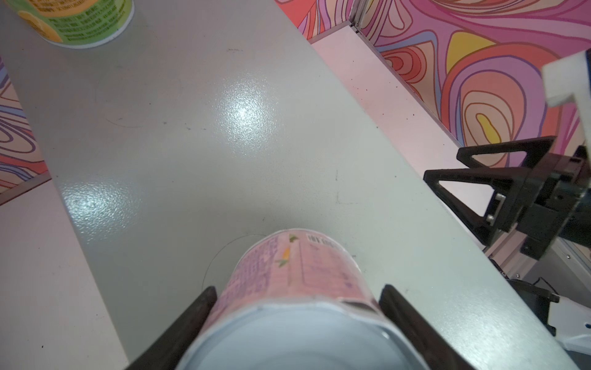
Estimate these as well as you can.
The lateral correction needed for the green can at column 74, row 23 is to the left.
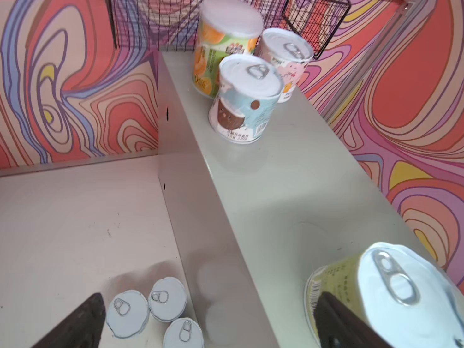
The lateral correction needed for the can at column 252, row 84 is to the right.
